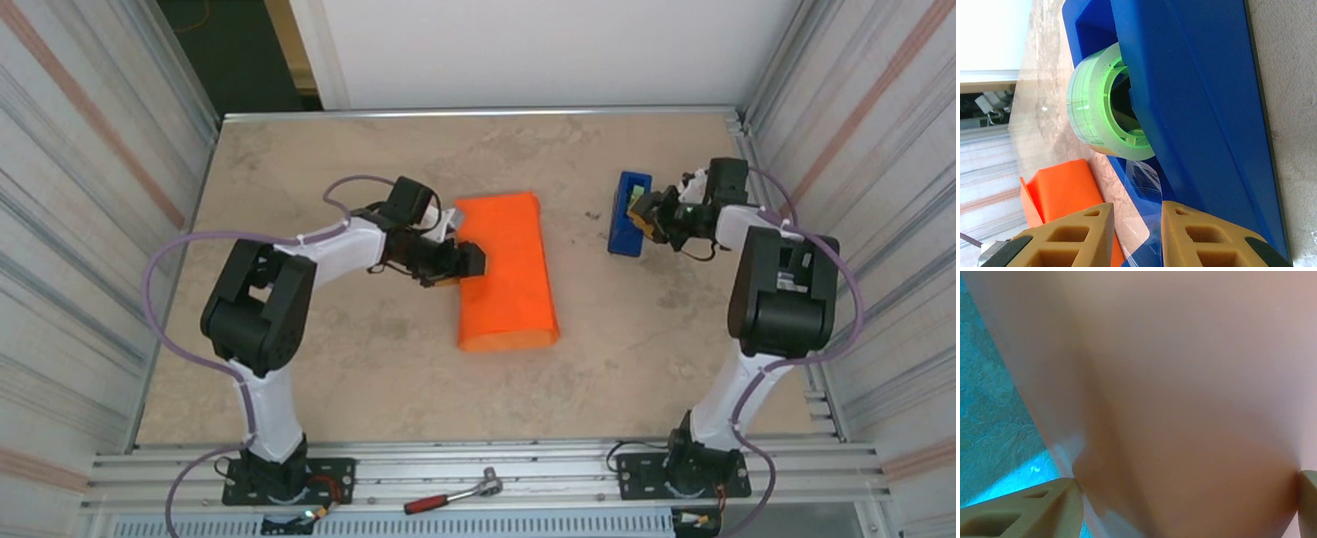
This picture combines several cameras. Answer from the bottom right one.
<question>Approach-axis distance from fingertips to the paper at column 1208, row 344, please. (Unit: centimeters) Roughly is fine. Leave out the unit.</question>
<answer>2</answer>
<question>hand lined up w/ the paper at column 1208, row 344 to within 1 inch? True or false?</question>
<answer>false</answer>
